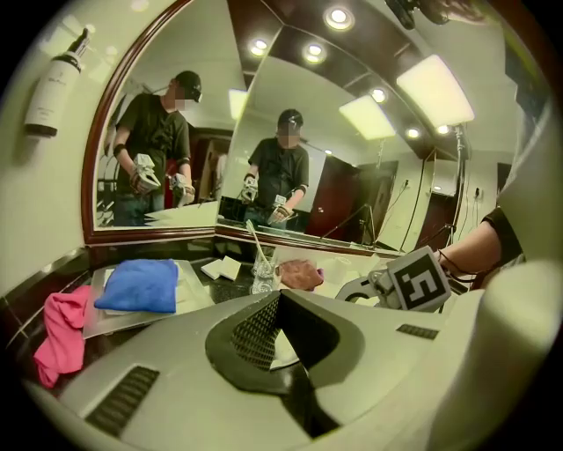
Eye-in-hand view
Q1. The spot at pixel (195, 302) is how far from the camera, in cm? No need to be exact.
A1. 23cm

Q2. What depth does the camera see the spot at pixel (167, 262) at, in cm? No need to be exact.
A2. 26cm

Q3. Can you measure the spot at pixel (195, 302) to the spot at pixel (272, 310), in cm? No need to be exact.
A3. 24cm

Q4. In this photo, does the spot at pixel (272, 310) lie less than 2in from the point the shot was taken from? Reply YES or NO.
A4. NO

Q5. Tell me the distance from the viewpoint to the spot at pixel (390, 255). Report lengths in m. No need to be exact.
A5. 0.73m

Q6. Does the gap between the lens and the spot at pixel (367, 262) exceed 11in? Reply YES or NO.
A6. YES

